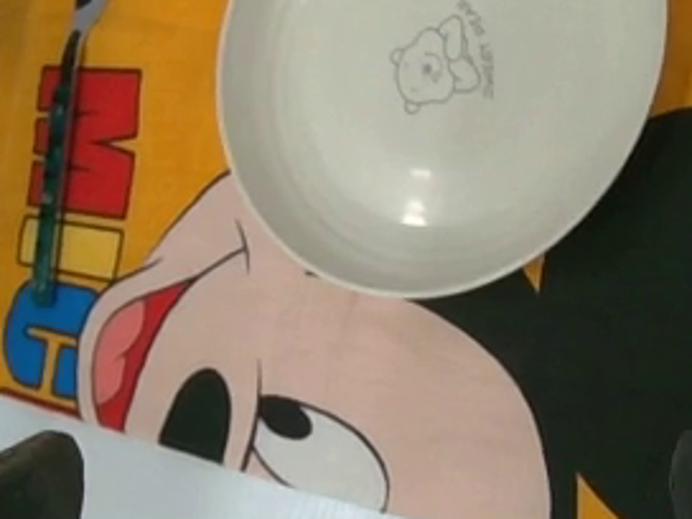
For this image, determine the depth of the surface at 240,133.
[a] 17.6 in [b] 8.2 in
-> a
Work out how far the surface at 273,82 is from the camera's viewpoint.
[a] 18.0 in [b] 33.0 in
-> a
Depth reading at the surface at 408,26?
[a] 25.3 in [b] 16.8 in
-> b
